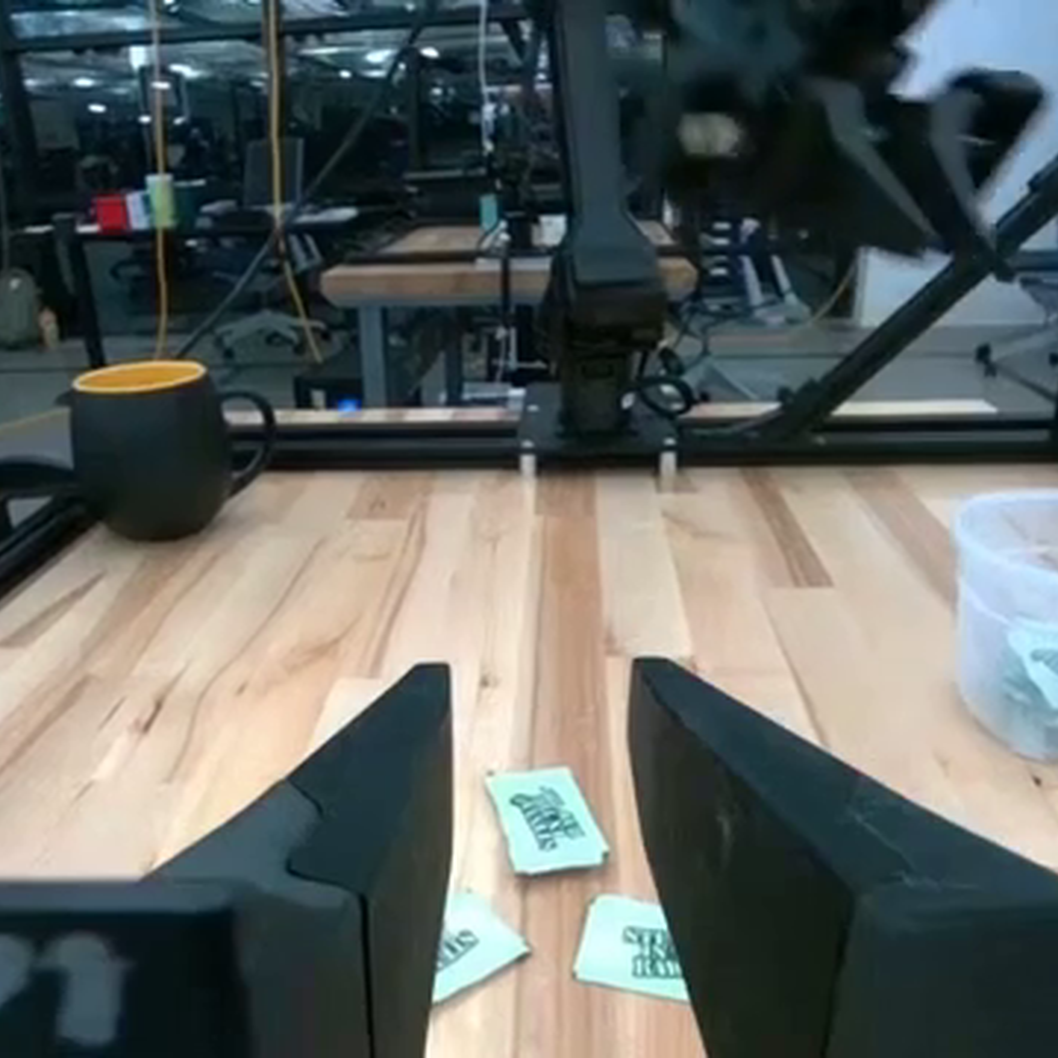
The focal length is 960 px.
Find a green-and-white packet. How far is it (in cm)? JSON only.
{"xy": [556, 841], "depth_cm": 34.9}
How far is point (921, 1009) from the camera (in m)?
0.052
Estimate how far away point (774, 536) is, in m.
0.607
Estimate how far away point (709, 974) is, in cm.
8.2
